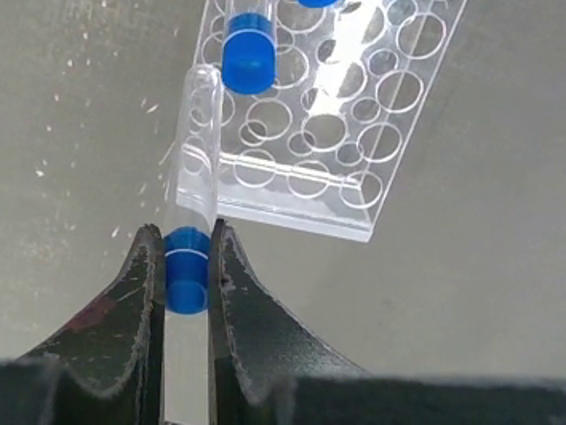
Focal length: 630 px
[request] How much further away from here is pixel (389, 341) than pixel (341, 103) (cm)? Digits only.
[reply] 7.6
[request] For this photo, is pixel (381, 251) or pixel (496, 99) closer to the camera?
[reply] pixel (496, 99)
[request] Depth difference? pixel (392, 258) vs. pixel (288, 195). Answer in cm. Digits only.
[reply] 4.5
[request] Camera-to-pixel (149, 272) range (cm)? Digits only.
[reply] 11.0
